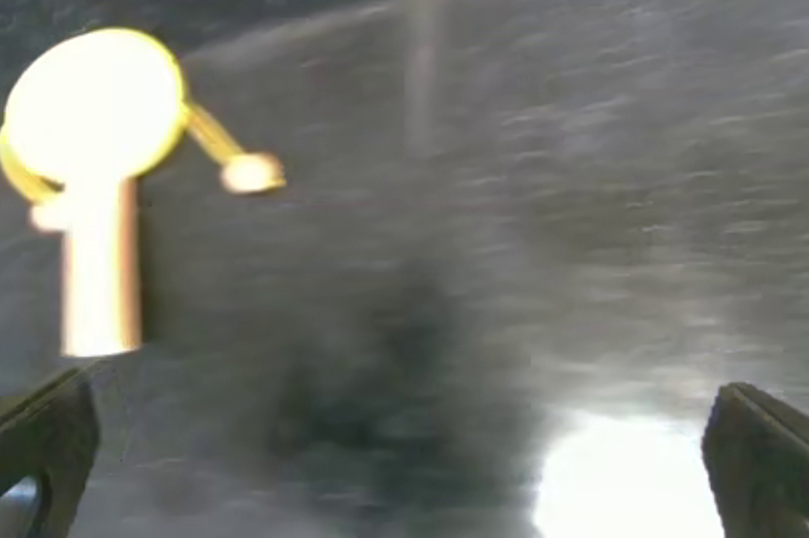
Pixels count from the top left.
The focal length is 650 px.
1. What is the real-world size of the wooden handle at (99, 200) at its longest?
Maybe 51 millimeters.
